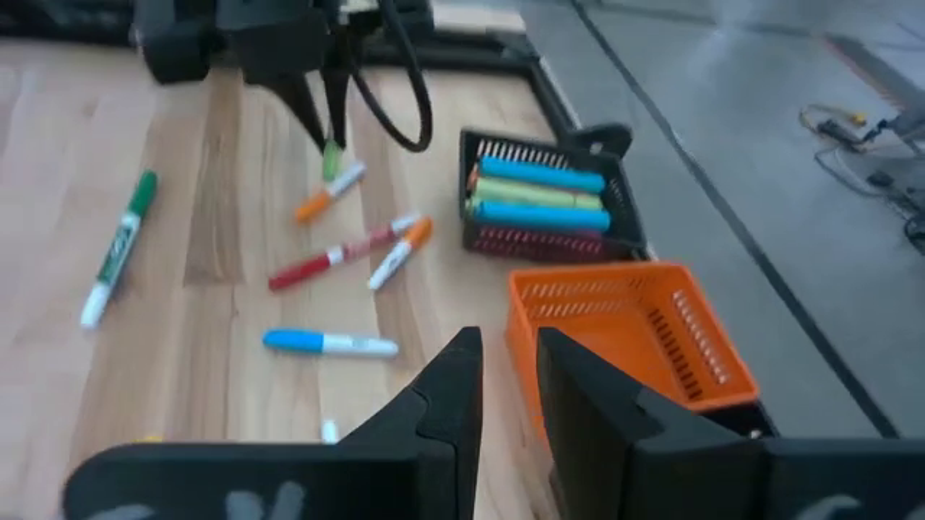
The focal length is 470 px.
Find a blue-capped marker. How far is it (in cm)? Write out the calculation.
Pixel: (294, 340)
Endpoints: (263, 337), (397, 349)
Size in the image = sqrt((397 - 263)^2 + (349 - 337)^2) = 135 px
Real size ≈ 8.8 cm
Depth = focal length * real size / size in the image = 470 * 8.8 / 135 = 30.6 cm
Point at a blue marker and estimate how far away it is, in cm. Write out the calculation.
Pixel: (573, 179)
Endpoints: (481, 166), (605, 184)
Size in the image = sqrt((605 - 481)^2 + (184 - 166)^2) = 125 px
Real size ≈ 12.0 cm
Depth = focal length * real size / size in the image = 470 * 12.0 / 125 = 45.1 cm
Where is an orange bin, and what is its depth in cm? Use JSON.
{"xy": [630, 309], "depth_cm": 38.9}
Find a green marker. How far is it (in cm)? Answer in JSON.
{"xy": [120, 247], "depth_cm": 32.1}
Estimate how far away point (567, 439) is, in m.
0.08
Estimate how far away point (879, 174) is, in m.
2.44
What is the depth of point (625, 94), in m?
2.38
